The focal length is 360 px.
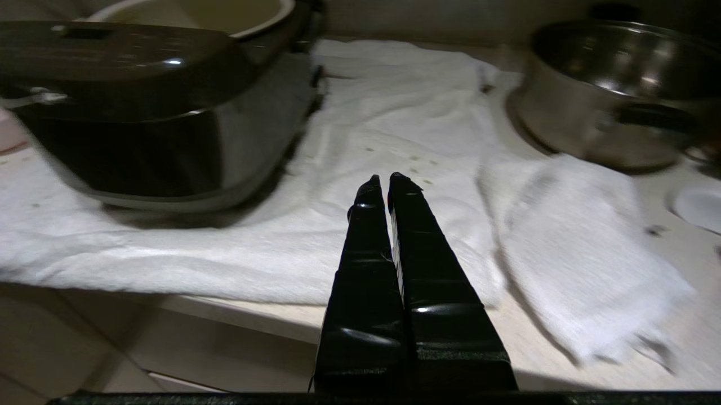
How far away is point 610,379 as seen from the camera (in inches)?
11.40

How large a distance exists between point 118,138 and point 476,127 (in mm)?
445

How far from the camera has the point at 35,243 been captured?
39.5cm

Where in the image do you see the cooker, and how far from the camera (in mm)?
[140,112], 281 mm

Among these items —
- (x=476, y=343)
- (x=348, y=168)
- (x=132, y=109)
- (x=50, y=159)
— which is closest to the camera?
(x=476, y=343)

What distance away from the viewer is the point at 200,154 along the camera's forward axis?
1.059 ft

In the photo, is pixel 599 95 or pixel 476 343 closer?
pixel 476 343

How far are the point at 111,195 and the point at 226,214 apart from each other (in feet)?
0.365

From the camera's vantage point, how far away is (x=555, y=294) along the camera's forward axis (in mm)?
318

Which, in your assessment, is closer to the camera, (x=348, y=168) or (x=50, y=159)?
(x=50, y=159)

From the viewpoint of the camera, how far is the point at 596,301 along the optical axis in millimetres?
308

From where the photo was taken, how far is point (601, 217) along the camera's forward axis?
0.330m

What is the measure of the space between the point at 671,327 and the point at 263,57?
1.490 feet

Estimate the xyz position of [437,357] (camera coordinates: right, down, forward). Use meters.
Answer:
(0.014, 0.029, 0.068)

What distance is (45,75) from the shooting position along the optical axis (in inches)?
10.87

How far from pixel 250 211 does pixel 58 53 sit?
21.4cm

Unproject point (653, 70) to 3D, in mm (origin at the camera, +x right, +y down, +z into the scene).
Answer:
(437, -202, 541)

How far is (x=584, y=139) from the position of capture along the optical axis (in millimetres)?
454
